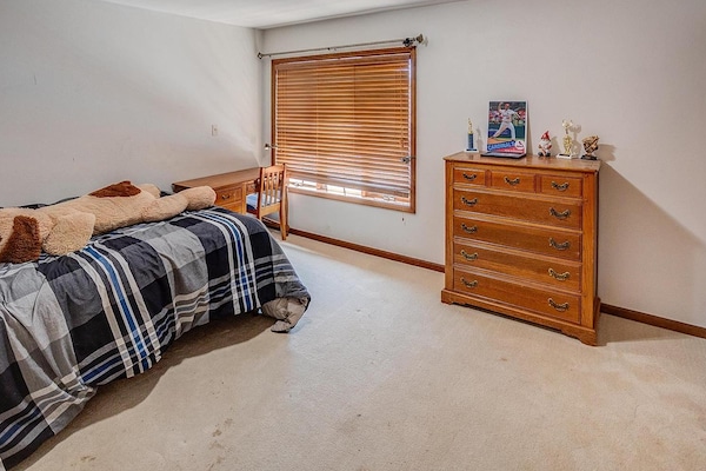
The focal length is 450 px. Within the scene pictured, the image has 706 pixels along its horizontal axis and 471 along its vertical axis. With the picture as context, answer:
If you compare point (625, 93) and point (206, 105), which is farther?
point (206, 105)

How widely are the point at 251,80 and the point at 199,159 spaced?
1.09m

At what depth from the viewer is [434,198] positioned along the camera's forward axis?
12.9 ft

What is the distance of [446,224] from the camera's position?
3.28 metres

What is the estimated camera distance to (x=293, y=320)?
9.70 feet

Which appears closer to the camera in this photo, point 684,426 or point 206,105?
point 684,426

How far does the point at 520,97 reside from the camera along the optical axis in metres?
3.32

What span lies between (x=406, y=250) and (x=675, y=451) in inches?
102

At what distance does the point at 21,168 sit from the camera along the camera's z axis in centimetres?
319

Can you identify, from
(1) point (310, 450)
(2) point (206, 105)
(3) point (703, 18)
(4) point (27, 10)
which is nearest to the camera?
(1) point (310, 450)

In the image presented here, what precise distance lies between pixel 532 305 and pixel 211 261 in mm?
2071

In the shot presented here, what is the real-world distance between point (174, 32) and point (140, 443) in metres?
3.42

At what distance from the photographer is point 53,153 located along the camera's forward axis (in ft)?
11.0

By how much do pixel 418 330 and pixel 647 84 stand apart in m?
2.11

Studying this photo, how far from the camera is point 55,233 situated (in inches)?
97.6

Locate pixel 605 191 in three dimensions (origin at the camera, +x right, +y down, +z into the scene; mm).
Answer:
(1701, -298, 3043)

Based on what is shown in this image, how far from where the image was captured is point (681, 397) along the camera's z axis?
223 cm

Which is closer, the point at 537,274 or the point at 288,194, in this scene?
the point at 537,274

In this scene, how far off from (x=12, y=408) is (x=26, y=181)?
6.36 feet

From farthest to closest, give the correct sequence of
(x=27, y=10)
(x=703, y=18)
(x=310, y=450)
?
1. (x=27, y=10)
2. (x=703, y=18)
3. (x=310, y=450)

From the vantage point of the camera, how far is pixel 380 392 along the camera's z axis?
2.32 meters

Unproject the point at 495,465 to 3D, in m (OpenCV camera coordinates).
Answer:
(0.58, 0.93, 1.85)

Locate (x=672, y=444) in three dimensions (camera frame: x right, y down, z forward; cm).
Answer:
(136, 89, 193)
